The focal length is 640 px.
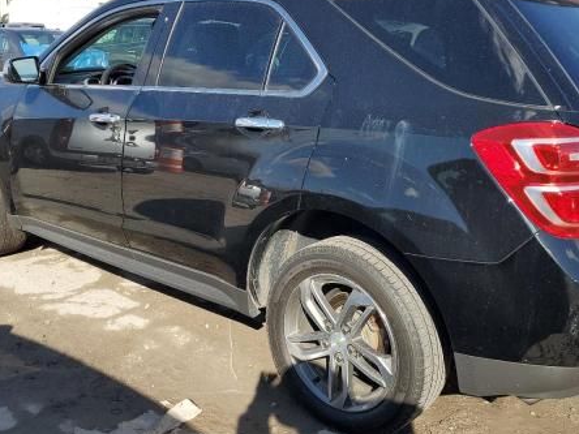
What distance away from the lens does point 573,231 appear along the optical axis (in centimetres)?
210

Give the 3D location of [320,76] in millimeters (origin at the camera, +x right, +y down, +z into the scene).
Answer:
(127, -584, 2640)

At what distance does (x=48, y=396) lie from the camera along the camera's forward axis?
9.97 ft

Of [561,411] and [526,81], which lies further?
[561,411]

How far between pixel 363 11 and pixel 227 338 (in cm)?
195

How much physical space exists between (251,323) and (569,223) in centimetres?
214

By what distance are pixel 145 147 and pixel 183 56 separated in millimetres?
498

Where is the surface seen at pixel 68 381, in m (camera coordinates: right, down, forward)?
(-1.07, 0.79, 3.18)

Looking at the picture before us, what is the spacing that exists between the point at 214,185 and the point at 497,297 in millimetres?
1357

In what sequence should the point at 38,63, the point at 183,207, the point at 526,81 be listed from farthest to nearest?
the point at 38,63
the point at 183,207
the point at 526,81

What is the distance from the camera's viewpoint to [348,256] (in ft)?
8.28

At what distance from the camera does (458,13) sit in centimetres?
234

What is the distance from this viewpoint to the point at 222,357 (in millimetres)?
3420

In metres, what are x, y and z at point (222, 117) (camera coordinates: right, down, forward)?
(-0.30, -0.45, 2.89)

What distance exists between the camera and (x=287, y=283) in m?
2.78

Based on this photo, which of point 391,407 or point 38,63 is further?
point 38,63

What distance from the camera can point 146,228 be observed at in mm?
3384

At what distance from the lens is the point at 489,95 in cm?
220

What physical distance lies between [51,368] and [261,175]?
153 centimetres

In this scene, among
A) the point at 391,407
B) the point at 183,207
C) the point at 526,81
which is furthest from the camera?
the point at 183,207

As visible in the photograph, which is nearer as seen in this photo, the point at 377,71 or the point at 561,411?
the point at 377,71

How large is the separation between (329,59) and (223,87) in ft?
1.96

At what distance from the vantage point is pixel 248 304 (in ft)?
9.99
